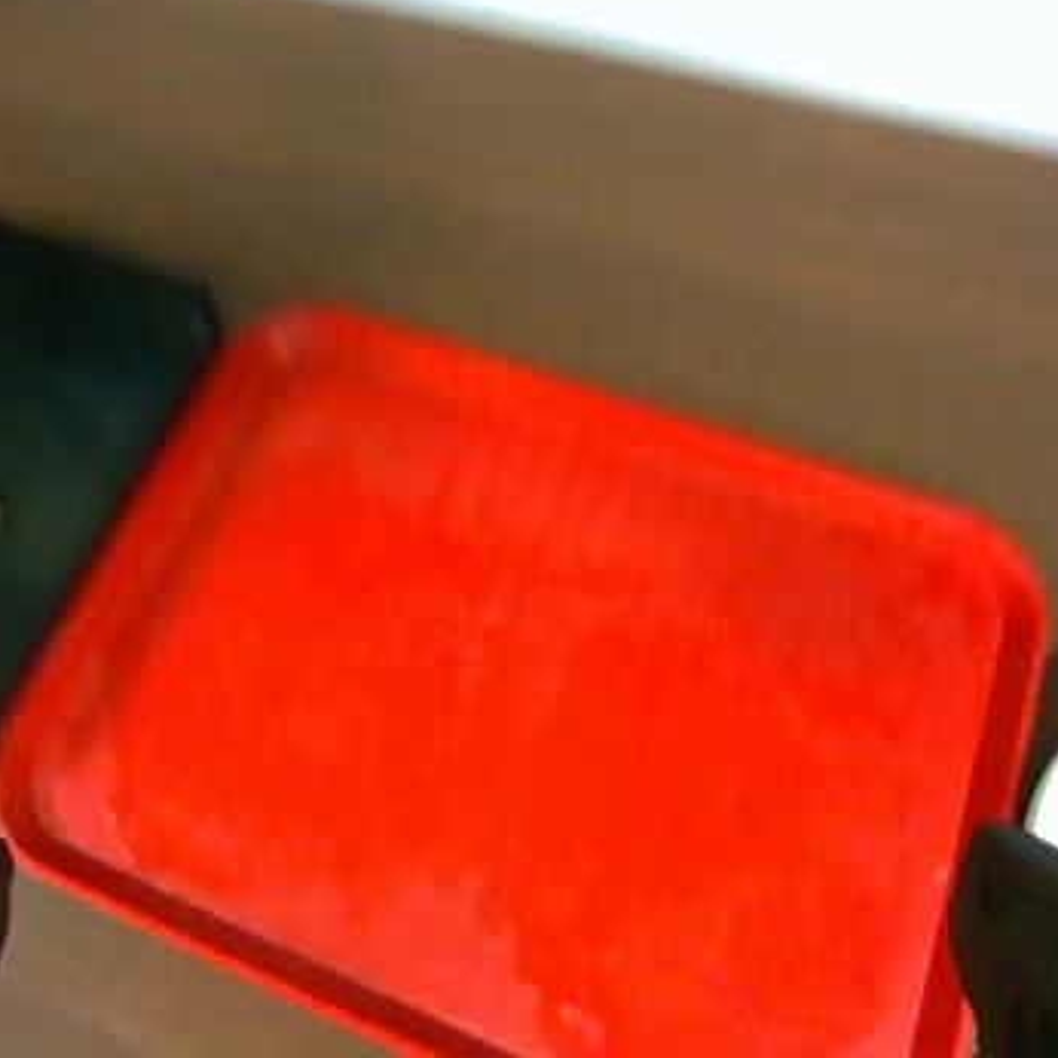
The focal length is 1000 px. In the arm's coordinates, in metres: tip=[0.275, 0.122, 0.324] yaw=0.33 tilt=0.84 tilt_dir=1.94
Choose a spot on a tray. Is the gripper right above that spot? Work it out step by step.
Tray: at (521, 717)
Where the gripper would land: (510, 924)
Gap right in the picture ~ 0.005 m
Gap up in the picture ~ 0.085 m
Picture right, in the arm's axes = (cos(yaw), sin(yaw)) = (cos(0.33), sin(0.33)) = (0.946, 0.324)
Picture up, in the arm's axes = (-sin(yaw), cos(yaw)) = (-0.324, 0.946)
Move = gap right * picture right + gap up * picture up = 0.005 * (0.946, 0.324) + 0.085 * (-0.324, 0.946) = (-0.023, 0.082) m
New position = tip + move = (0.275, 0.122) + (-0.023, 0.082) = (0.252, 0.204) m
Length of the move = sqrt((-0.023)**2 + 0.082**2) = 0.085 m
Lined up (within 0.02 m)? 0.085 >= 0.02, so no
